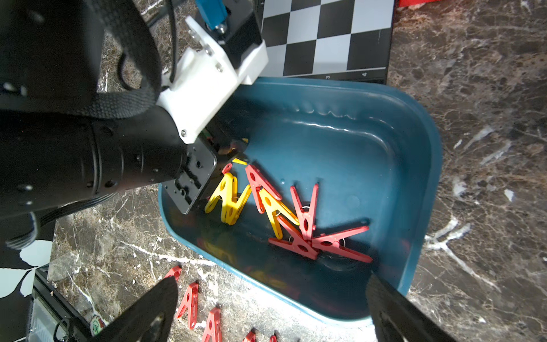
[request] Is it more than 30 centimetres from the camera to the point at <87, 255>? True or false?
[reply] true
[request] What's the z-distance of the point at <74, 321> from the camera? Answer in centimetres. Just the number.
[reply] 39.3
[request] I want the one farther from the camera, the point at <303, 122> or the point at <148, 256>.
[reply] point at <148, 256>
